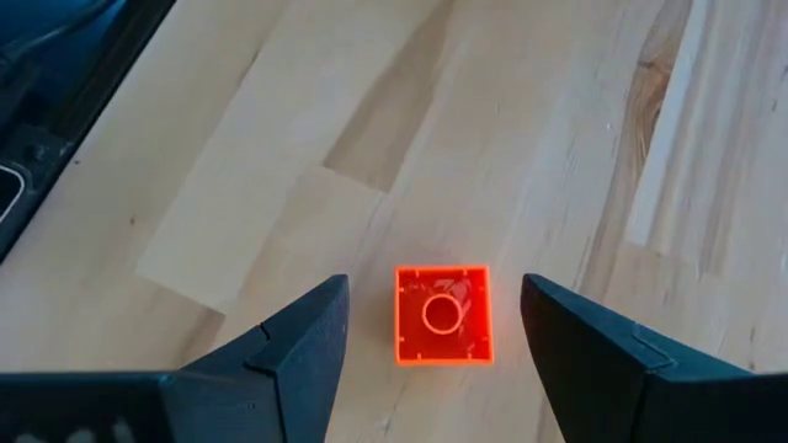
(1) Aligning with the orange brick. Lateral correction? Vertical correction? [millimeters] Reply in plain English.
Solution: 3 millimeters to the right and 19 millimeters down, then it's aligned.
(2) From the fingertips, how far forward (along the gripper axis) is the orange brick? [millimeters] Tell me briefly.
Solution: Approximately 17 millimeters.
